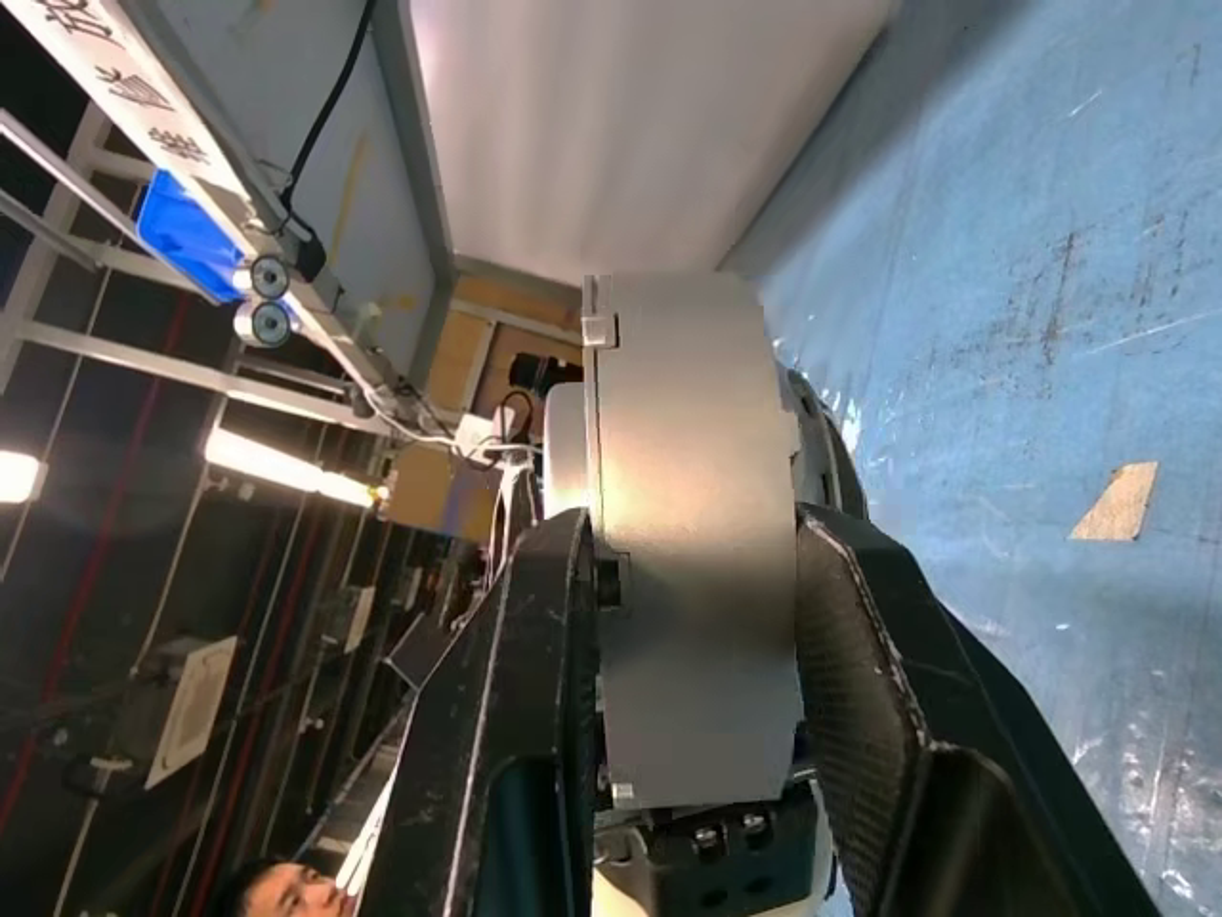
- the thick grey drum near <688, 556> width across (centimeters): 2.4
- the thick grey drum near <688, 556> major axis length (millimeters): 74
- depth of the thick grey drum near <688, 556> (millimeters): 90
